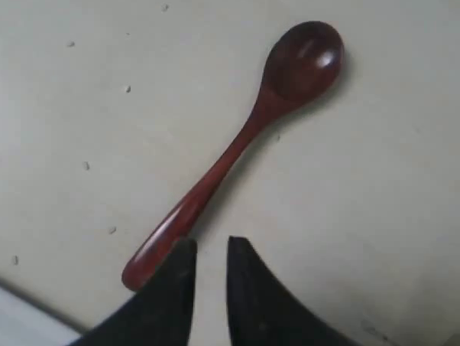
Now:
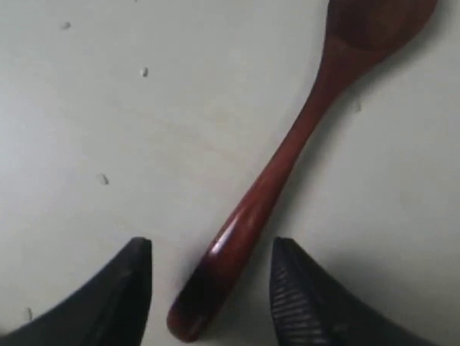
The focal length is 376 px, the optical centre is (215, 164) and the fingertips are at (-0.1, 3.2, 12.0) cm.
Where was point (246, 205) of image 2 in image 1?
[190, 197]
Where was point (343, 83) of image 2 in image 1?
[268, 120]
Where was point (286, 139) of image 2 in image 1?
[225, 153]
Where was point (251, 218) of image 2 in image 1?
[192, 207]
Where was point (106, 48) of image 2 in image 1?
[100, 66]
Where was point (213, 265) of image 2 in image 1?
[160, 238]
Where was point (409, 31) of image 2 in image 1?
[316, 91]
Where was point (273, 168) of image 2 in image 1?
[213, 172]
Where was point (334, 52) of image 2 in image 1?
[264, 97]
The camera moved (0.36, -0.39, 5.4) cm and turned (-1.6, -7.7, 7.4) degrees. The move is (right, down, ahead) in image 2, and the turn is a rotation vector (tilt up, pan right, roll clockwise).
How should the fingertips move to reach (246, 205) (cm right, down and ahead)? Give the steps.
Same point in image 1: (190, 197)
Lens distortion: small
Corrected for the turn = (190, 197) rotated by (1.6, 7.7, -7.4) degrees = (244, 186)
Shift in y = 186 − 205 = -19 px
Pixels from centre = 186 − 164 = 22 px
Depth = (focal length × move down − pixels from centre × move ahead) ÷ shift = (376 × (-0.39) − 22 × 5.4) ÷ (-19) = (-146.64 − 118.8) ÷ (-19) = -265.44 ÷ (-19) = 14.0 cm
Right of the camera = (x − centre x) × depth ÷ focal length = (246 − 215) × 14.0 ÷ 376 = 1.2 cm
Down from the camera = (y − centre y) × depth ÷ focal length = (205 − 164) × 14.0 ÷ 376 = 1.5 cm
From the fingertips = (right, down, depth) − fingertips = (1.2, 1.5, 14.0) − (-0.1, 3.2, 12.0) = (1.3, -1.7, 2.0) cm
Is that point where the fingertips would close? no
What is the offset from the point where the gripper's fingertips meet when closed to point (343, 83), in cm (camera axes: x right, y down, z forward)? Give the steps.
Same point in image 1: (268, 120)
Lens distortion: small
Corrected for the turn = (268, 120) rotated by (1.6, 7.7, -7.4) degrees = (314, 98)
Shift in x = 314 − 343 = -29 px
Pixels from centre = 314 − 215 = 99 px
Depth = (focal length × move right − pixels from centre × move ahead) ÷ shift = (376 × 0.36 − 99 × 5.4) ÷ (-29) = (135.36 − 534.6) ÷ (-29) = -399.24 ÷ (-29) = 13.8 cm
Right of the camera = (x − centre x) × depth ÷ focal length = (343 − 215) × 13.8 ÷ 376 = 4.7 cm
Down from the camera = (y − centre y) × depth ÷ focal length = (83 − 164) × 13.8 ÷ 376 = -3.0 cm
From the fingertips = (right, down, depth) − fingertips = (4.7, -3.0, 13.8) − (-0.1, 3.2, 12.0) = (4.8, -6.2, 1.8) cm
Is that point where the fingertips would close? no
